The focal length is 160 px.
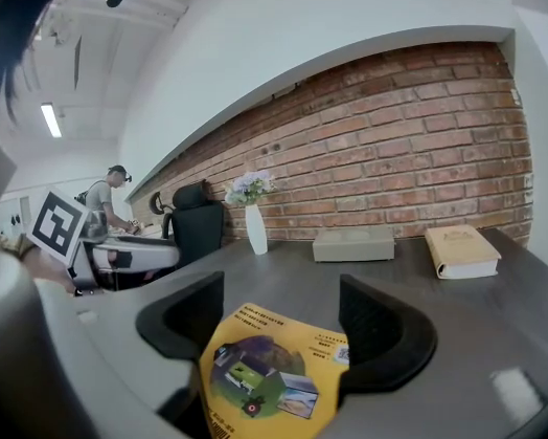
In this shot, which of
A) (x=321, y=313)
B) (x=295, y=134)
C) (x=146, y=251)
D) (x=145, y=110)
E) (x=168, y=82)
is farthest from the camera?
(x=145, y=110)

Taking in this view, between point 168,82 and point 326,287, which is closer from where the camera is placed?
point 326,287

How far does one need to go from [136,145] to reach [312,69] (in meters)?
2.273

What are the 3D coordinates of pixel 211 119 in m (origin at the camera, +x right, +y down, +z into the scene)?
(-0.322, -0.497, 0.678)

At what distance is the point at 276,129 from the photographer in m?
0.640

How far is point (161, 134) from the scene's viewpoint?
40.39 inches

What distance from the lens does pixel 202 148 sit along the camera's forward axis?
967 mm

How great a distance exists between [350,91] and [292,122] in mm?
267

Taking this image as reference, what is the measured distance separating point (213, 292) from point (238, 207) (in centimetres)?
84.9

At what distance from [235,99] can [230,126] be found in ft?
0.794

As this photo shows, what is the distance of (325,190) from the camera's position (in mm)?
603

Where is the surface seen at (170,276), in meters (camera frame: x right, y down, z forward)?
(-0.414, 0.237, 0.571)

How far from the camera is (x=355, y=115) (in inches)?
18.01

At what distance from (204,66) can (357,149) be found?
0.910m

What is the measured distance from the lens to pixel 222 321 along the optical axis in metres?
0.332

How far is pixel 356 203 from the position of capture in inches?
21.76

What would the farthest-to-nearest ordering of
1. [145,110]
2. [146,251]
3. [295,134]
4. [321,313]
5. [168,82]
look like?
1. [145,110]
2. [168,82]
3. [295,134]
4. [321,313]
5. [146,251]

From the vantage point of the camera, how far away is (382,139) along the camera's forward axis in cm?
43.6

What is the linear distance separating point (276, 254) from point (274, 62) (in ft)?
2.452

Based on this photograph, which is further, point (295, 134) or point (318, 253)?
point (295, 134)

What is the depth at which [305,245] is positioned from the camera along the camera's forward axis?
663 mm

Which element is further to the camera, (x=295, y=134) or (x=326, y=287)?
(x=295, y=134)

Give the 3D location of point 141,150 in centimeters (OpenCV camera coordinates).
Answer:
(-155.1, -75.3, 141.8)
